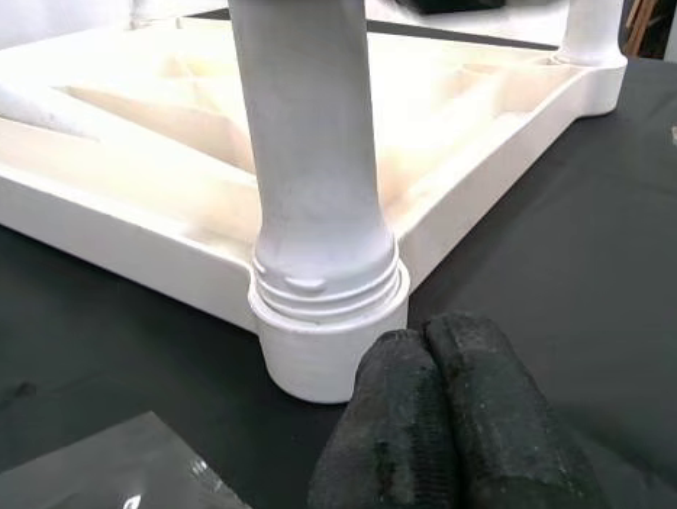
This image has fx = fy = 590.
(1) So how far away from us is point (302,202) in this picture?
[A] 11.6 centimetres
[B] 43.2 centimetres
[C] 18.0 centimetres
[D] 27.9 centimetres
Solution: [C] 18.0 centimetres
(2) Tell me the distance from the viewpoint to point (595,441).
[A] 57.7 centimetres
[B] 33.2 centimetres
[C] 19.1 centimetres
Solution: [C] 19.1 centimetres
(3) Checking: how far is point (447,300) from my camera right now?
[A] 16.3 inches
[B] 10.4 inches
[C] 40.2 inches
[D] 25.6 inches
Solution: [B] 10.4 inches
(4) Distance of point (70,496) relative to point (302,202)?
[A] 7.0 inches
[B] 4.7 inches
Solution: [B] 4.7 inches
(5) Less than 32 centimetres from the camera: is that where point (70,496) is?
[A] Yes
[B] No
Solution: [A] Yes
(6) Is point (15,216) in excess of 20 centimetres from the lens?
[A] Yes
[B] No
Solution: [A] Yes
